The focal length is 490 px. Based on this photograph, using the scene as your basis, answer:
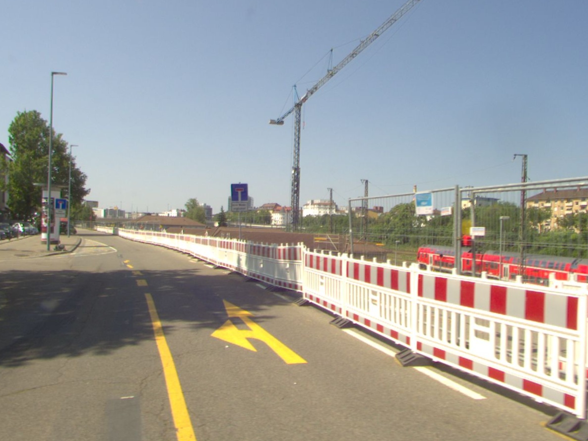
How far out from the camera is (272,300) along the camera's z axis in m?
10.3

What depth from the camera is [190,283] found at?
13.1 meters

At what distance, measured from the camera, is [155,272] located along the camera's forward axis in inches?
640

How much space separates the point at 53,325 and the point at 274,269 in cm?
545

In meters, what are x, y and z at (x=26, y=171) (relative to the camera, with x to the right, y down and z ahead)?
(-37.43, -6.50, 68.27)

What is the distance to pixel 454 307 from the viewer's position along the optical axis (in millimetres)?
5195

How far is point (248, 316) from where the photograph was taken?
8505mm

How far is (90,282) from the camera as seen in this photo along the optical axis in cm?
1317

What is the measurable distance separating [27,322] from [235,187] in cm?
997

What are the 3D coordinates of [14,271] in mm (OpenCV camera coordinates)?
(-9001, 1586, 15690)

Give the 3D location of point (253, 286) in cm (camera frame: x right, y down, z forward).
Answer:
(-104, 166, 1261)

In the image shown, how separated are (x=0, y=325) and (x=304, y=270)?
5.36 meters

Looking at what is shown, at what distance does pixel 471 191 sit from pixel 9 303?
29.6 feet

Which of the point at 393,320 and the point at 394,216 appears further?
the point at 393,320

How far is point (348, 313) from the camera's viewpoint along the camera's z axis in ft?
25.0

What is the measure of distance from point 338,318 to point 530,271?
203ft

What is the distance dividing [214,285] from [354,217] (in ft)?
16.7

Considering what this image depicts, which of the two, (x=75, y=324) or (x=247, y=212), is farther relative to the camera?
(x=247, y=212)

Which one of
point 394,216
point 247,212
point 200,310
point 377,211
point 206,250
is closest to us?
point 394,216

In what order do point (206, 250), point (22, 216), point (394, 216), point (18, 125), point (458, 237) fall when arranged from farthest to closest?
point (22, 216), point (18, 125), point (206, 250), point (394, 216), point (458, 237)

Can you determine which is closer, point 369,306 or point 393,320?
point 393,320

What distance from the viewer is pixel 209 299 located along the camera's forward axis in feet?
34.0

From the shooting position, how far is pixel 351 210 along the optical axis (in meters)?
9.22
